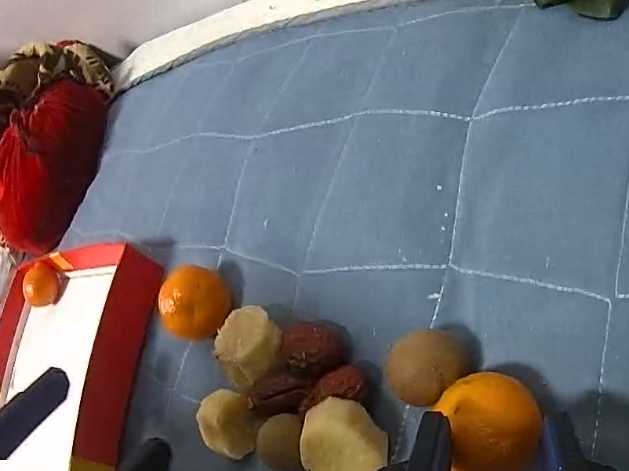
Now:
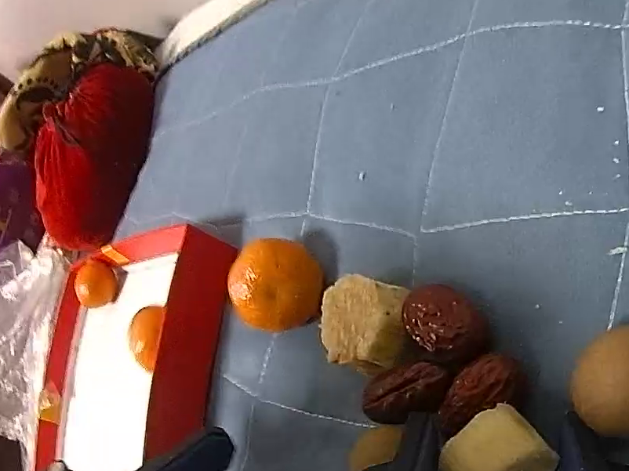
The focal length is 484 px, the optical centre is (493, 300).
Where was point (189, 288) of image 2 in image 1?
[122, 298]
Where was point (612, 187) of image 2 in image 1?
[436, 249]
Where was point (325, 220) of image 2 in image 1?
[237, 255]
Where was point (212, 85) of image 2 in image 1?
[159, 119]
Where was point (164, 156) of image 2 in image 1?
[111, 176]
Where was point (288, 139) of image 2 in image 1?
[215, 183]
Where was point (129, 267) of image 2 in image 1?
[71, 274]
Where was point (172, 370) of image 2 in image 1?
[102, 368]
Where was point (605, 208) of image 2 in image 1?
[430, 264]
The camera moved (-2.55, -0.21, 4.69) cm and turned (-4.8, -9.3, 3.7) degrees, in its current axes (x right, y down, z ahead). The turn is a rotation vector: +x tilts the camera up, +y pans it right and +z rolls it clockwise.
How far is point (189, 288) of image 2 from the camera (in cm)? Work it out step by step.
In image 1: (122, 298)
Lens distortion: too large to triangulate
Estimated depth ≈ 18.0 cm
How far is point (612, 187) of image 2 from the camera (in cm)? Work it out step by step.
In image 1: (436, 249)
Lens distortion: small
Corrected for the turn = (436, 249) rotated by (4.8, 9.3, -3.7) degrees = (510, 209)
Shift in x = 510 - 612 = -102 px
Pixels from centre = 510 - 493 = 17 px
Depth = (focal length × move right - pixels from centre × move ahead) / shift = (484 × (-2.55) - 17 × 4.69) / (-102) = (-1234.2 - 79.73) / (-102) = -1313.93 / (-102) = 12.9 cm
